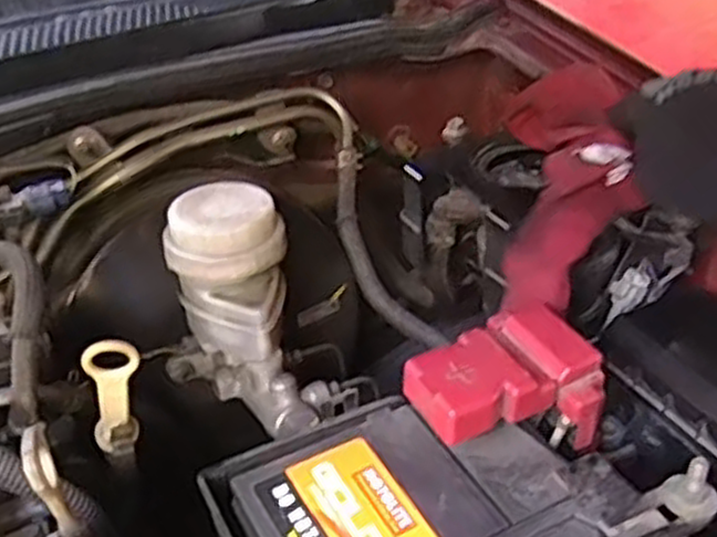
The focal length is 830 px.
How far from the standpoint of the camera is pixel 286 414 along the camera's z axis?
543 millimetres

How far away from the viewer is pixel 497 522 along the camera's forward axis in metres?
0.40

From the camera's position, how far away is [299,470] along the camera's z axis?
17.13 inches

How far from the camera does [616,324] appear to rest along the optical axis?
53.5 centimetres

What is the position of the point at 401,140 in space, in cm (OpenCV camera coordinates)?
(3.9, -11.6, 75.8)

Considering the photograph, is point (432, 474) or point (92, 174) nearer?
point (432, 474)

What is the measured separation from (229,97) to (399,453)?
0.33 meters

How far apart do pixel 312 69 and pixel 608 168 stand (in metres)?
0.26

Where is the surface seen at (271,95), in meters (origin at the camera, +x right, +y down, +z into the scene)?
(-0.066, -0.131, 0.628)

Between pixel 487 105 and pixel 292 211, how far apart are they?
0.22 m

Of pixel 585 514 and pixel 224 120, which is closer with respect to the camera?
pixel 585 514

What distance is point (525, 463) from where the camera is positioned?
0.43m

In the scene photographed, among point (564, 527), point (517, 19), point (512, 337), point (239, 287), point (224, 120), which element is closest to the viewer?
point (564, 527)

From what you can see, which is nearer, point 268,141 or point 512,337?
point 512,337

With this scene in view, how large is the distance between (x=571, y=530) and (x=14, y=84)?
448 millimetres

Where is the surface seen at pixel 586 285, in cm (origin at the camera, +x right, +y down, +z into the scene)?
(16.0, 1.2, 58.4)

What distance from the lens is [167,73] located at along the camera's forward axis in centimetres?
59.8

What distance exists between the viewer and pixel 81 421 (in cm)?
53.5

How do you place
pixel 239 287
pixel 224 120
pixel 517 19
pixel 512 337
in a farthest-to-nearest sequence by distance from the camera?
pixel 517 19, pixel 224 120, pixel 239 287, pixel 512 337

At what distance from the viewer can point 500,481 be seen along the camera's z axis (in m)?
0.42

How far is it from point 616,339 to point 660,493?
0.14 meters

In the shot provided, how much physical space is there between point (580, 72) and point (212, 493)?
0.36m

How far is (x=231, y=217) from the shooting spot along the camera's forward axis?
0.55m
